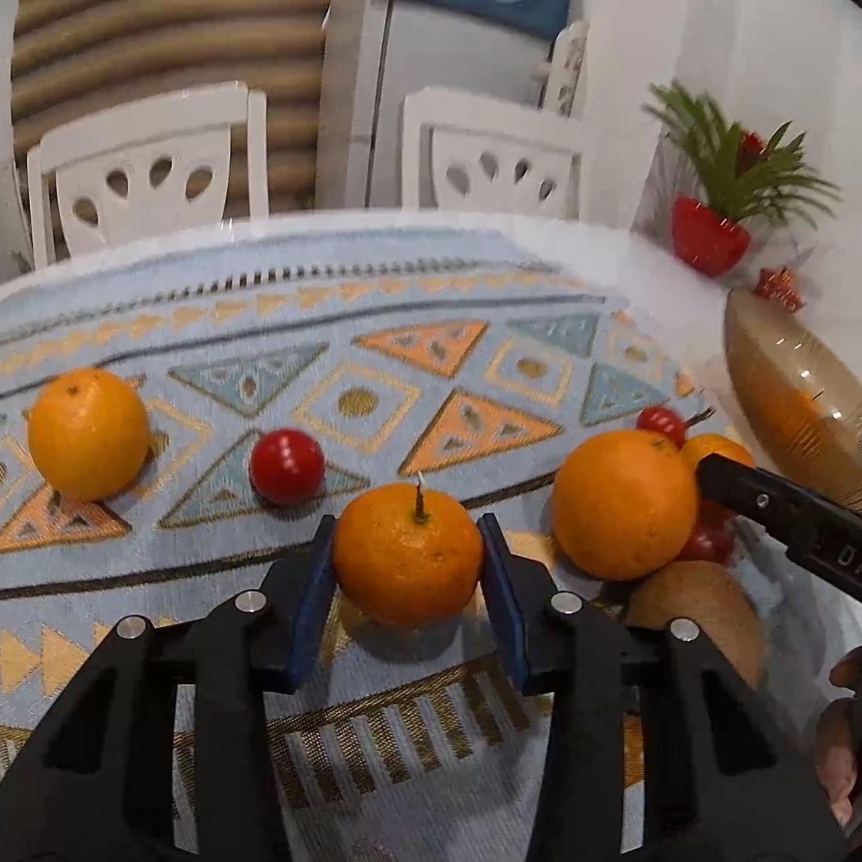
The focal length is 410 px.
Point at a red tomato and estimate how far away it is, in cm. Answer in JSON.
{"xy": [286, 459], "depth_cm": 13.8}
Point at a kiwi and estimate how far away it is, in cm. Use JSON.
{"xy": [705, 594], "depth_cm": 9.5}
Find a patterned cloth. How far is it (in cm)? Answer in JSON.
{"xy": [444, 354], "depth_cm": 21.8}
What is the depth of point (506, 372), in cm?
21.5
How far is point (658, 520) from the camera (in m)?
0.114
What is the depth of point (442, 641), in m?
0.122
